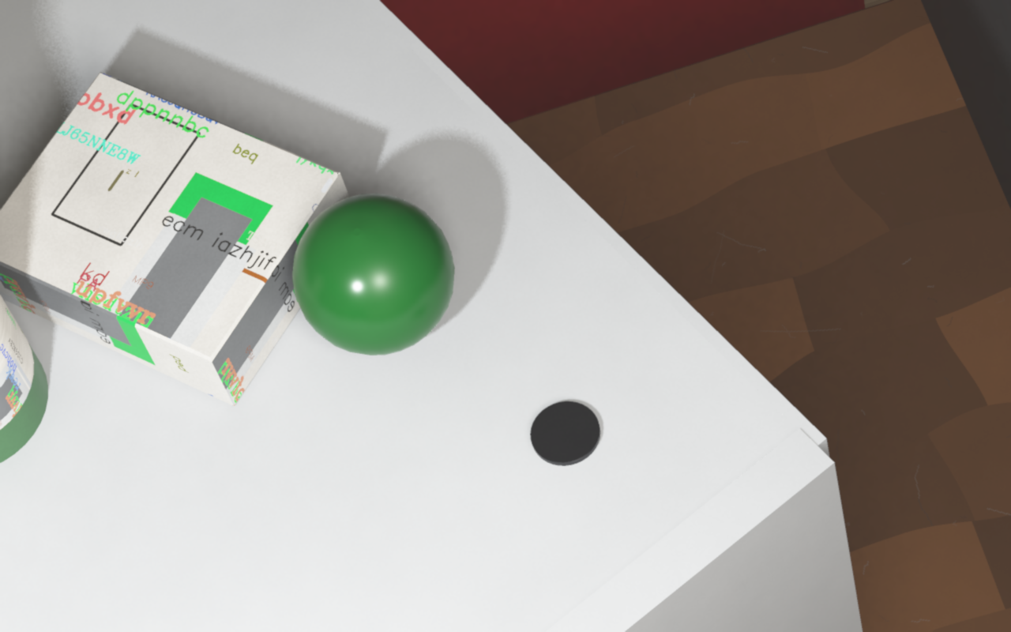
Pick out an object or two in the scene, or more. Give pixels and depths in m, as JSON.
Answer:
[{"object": "box", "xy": [163, 235], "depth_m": 0.917}]

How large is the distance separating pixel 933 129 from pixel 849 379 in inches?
4.79

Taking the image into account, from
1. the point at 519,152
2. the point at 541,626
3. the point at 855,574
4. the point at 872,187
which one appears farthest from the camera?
the point at 872,187

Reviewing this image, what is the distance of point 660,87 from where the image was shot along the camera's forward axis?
4.372 ft

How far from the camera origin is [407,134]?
0.955 metres

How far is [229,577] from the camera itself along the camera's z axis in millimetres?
889

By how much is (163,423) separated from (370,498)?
6.9cm

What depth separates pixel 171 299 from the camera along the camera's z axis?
90.5 cm

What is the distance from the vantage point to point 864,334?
1.256m

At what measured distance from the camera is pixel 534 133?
1331 millimetres

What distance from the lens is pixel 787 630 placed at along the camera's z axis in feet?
3.060

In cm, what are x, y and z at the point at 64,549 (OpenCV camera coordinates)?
(-12.7, 6.7, 90.2)

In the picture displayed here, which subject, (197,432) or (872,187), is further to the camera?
(872,187)

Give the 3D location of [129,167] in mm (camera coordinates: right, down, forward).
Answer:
(-112, -44, 931)

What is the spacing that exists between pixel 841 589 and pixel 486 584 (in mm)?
124

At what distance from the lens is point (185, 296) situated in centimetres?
90.5

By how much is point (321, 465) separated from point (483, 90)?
0.749 metres

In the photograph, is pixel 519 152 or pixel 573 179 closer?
pixel 519 152
